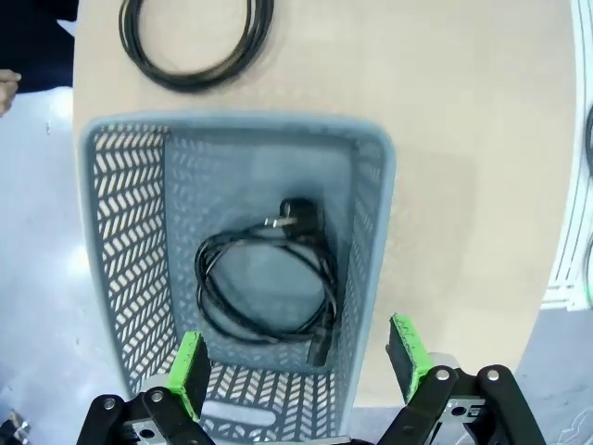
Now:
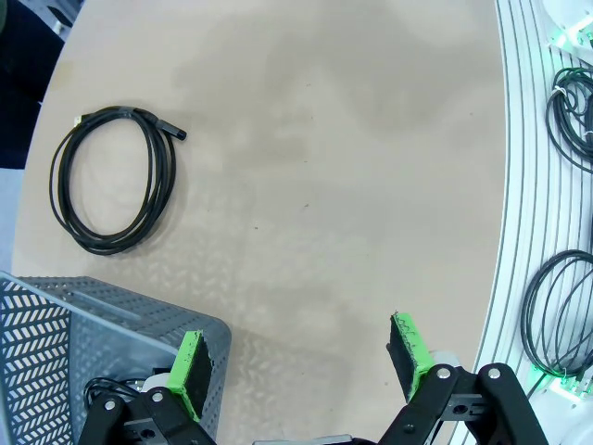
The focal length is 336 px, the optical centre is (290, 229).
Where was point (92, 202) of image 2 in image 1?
[178, 40]
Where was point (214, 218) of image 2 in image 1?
[325, 33]
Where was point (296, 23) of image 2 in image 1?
out of view
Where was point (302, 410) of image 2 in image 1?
[430, 222]
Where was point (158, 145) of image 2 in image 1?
out of view
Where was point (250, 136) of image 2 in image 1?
out of view
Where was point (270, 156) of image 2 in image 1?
out of view
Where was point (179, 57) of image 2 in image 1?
out of view
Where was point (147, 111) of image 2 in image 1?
out of view
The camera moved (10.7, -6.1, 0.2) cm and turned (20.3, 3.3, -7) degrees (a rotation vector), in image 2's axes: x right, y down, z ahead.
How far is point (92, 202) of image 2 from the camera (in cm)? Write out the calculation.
Same point in image 1: (178, 40)
Lens distortion: too large to triangulate
Estimated depth: about 32.6 cm
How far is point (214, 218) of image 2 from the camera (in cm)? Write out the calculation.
Same point in image 1: (325, 33)
Lens distortion: too large to triangulate
Estimated depth: about 32.4 cm
